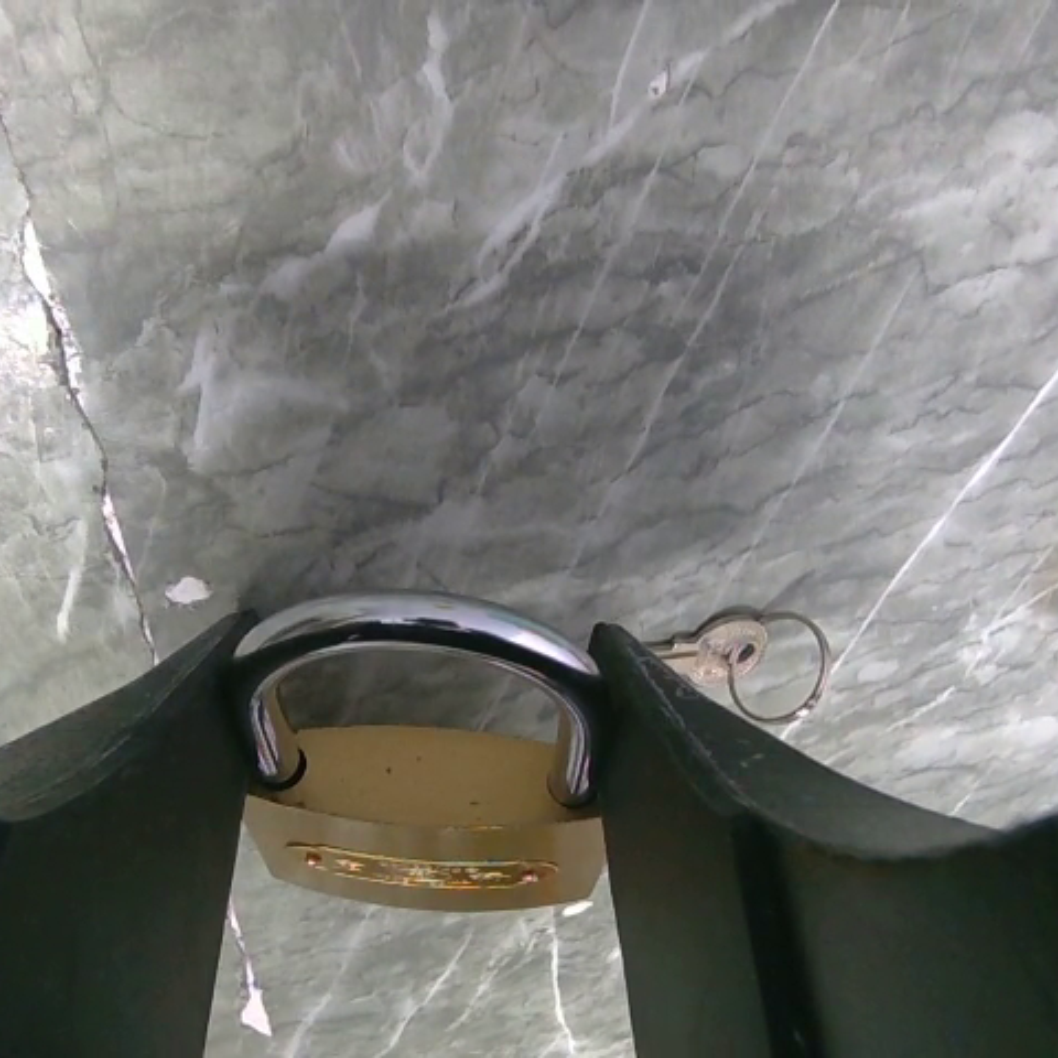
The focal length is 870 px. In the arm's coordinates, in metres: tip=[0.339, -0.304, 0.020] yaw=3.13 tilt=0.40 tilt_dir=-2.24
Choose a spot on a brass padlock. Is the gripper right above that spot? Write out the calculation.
Brass padlock: pixel (408, 821)
Where the gripper would land: (421, 604)
Offset right in the image: about -0.009 m
Offset up in the image: about -0.017 m
Image right, in the arm's axes = (cos(yaw), sin(yaw)) = (cos(3.13), sin(3.13)) = (-1.000, 0.012)
Image up, in the arm's axes = (-sin(yaw), cos(yaw)) = (-0.012, -1.000)
Move = offset right * image right + offset up * image up = -0.009 * (-1.000, 0.012) + (-0.017) * (-0.012, -1.000) = (0.009, 0.017) m
Goal = tip + move = (0.339, -0.304) + (0.009, 0.017) = (0.348, -0.287) m
Length of the move = sqrt(0.009^2 + 0.017^2) = 0.019 m
Lined up (within 0.02 m)? 0.019 < 0.02, so yes
